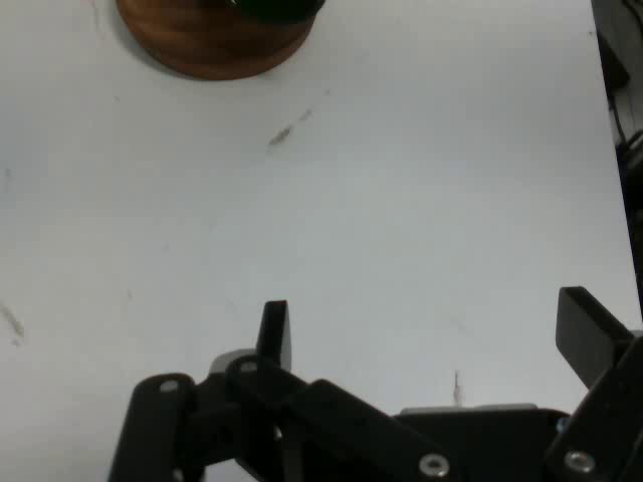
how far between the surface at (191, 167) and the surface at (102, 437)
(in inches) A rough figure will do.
7

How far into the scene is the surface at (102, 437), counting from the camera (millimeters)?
327

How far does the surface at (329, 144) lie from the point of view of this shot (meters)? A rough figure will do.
0.42

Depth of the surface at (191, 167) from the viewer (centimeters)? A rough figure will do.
40

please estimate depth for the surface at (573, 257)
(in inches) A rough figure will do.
16

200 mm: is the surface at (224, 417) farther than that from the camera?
no

